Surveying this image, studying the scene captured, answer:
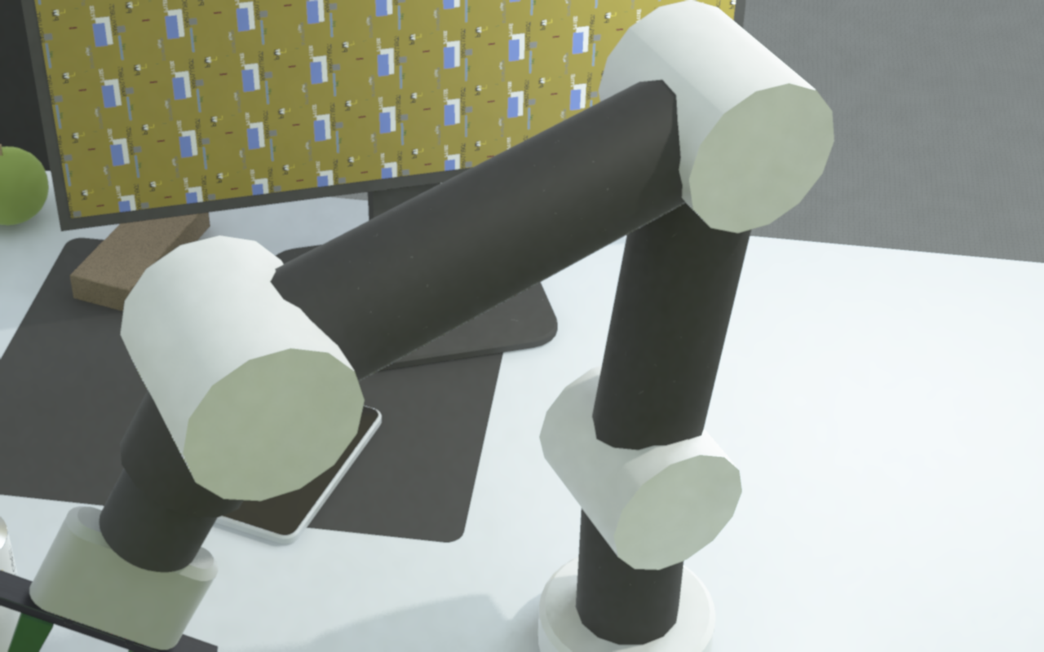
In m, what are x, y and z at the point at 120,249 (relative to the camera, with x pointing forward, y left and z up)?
(1.507, 0.337, 0.064)

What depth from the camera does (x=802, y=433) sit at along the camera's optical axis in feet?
4.530

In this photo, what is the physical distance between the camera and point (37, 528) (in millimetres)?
1285

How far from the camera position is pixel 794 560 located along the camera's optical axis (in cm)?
127.5

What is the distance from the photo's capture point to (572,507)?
131.3 centimetres

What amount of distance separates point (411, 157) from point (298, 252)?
178 millimetres

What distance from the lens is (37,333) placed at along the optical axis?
1457mm

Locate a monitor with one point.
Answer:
[311,107]

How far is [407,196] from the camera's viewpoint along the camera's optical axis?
144.1 centimetres

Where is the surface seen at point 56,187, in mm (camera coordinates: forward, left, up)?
(1343, 348, 104)

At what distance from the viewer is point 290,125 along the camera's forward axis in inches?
53.60

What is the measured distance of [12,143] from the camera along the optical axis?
9.482 feet

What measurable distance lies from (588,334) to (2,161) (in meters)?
0.525

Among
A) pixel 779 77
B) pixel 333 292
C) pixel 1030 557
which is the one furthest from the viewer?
pixel 1030 557

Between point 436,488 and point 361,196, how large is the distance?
161.0cm

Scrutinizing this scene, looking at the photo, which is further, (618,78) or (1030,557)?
(1030,557)

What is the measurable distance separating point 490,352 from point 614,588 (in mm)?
351

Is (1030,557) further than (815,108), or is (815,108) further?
(1030,557)
